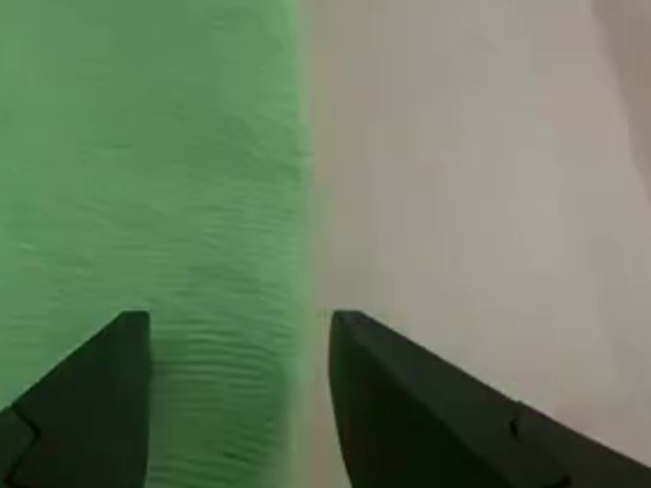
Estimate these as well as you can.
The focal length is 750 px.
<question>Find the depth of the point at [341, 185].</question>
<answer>around 16.3 cm</answer>
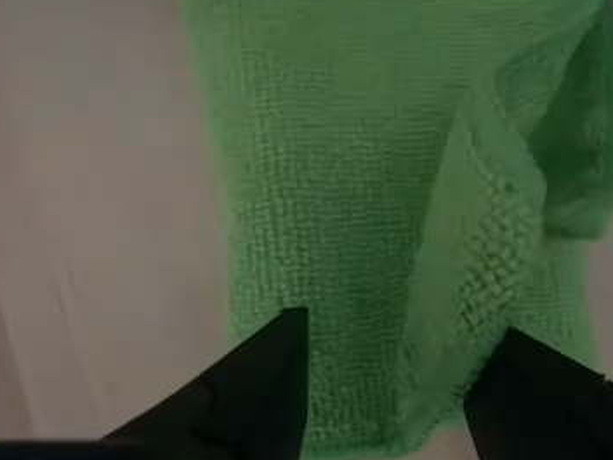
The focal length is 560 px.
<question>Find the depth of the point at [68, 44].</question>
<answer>around 16.5 cm</answer>
